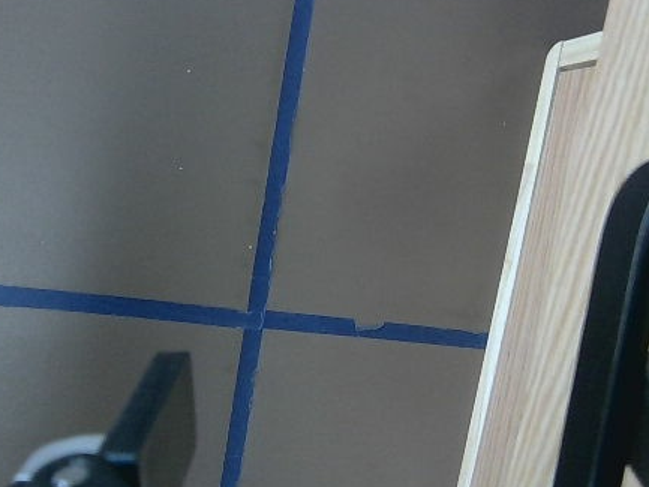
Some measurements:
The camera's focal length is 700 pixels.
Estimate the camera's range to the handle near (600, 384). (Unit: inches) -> ~5.2 inches
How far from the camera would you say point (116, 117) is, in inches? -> ~13.5 inches
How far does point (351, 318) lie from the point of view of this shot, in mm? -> ~377 millimetres
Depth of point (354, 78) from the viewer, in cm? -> ~35.7 centimetres
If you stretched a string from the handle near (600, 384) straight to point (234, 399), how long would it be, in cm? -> ~26.7 centimetres
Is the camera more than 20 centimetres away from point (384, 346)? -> Yes
